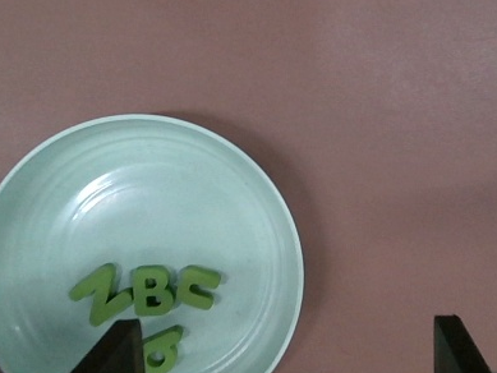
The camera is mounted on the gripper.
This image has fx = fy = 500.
How far above or below the gripper's pointing line is the green plate at pixel (132, 192) in the wrist camera image, in cm? Answer in JSON. Use signs: + is down.
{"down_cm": -1.1}
How far is it, along the gripper's heading, from the fingertips to the green plate at pixel (132, 192), in cm? Answer in JSON.
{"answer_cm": 15.5}
The green plate at pixel (132, 192) sits on which side of the fingers, left or right? Answer in JSON.
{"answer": "left"}
Tell me how far into the scene the green letter at pixel (100, 282) sits, measured from the camera. Measure in cm. Answer in JSON.
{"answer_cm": 31.1}
